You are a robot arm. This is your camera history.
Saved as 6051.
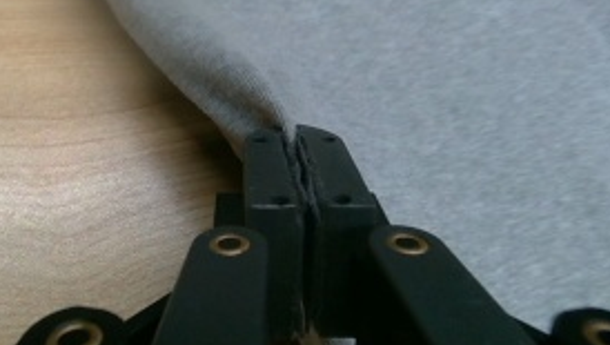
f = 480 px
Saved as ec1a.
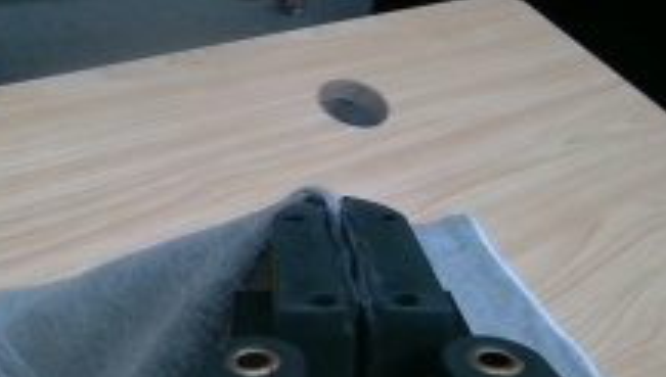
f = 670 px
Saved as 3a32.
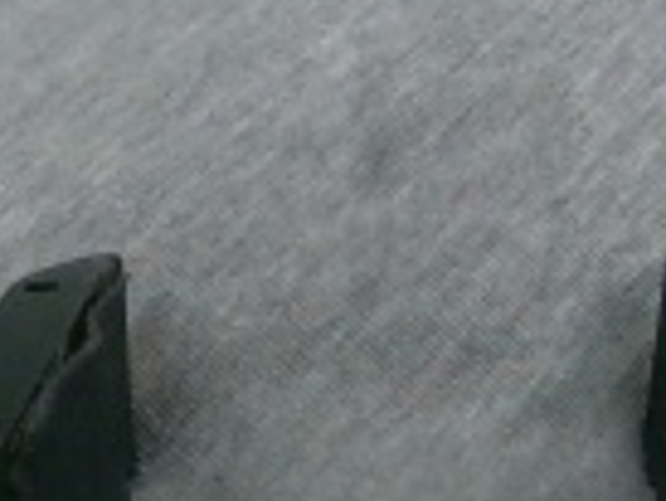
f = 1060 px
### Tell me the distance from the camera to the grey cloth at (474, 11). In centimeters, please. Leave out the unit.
11.7

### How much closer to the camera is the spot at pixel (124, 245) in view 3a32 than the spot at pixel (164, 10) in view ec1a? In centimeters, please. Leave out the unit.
149.5

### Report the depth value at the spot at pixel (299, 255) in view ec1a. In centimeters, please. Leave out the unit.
9.4

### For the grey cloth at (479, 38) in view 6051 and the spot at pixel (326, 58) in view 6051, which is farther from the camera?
grey cloth at (479, 38) in view 6051

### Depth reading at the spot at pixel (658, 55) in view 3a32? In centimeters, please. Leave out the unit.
11.4

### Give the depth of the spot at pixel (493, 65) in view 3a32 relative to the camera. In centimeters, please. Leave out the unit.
11.3

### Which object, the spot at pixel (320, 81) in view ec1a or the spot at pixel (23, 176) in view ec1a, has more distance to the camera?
spot at pixel (320, 81) in view ec1a

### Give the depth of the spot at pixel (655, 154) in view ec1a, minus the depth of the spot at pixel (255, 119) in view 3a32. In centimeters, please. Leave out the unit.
40.0

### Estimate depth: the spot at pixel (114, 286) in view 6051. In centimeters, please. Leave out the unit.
11.7

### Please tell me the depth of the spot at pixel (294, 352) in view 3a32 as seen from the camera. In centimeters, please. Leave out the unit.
9.7

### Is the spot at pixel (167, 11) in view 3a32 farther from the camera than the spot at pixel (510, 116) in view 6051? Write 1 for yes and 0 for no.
0

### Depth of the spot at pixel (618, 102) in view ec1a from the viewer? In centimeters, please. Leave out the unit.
54.6

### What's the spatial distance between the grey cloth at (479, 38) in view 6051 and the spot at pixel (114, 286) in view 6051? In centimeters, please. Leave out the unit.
16.5

